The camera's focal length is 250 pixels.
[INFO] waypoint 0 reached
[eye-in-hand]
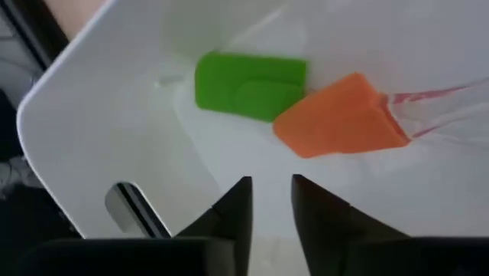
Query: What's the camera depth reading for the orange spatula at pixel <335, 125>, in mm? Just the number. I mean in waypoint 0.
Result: 121
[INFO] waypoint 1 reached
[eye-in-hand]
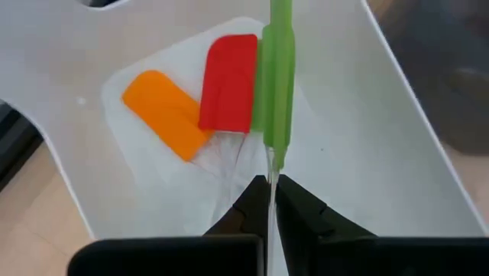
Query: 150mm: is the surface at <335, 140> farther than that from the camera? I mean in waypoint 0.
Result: no
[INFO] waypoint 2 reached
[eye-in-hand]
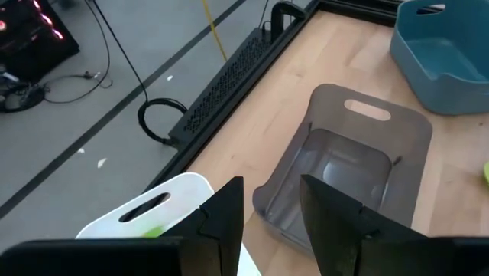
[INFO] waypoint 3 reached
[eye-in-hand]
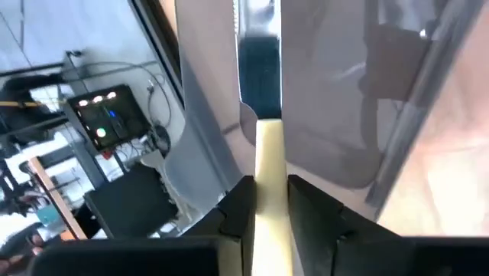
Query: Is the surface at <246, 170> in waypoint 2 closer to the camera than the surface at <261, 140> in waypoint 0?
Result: no
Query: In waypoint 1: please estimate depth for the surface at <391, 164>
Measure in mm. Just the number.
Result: 174
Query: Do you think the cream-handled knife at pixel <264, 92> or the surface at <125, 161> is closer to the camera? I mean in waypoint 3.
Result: cream-handled knife at pixel <264, 92>
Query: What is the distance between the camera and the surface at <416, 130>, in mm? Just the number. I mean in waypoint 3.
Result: 143
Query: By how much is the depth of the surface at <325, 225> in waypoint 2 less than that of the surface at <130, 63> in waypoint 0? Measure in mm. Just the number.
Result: 70
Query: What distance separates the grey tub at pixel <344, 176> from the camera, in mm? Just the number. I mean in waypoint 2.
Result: 333
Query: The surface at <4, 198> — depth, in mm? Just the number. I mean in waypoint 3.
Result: 1952
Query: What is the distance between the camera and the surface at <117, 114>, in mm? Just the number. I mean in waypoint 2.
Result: 1522
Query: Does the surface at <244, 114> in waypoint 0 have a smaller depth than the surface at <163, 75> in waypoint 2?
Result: yes
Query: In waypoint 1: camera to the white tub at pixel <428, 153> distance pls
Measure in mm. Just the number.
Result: 176
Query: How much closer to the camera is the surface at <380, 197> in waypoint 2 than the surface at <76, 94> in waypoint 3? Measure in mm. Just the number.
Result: 2208
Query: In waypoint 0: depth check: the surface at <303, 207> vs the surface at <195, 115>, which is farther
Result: surface at <195, 115>
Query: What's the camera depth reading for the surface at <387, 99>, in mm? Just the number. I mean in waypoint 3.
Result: 146
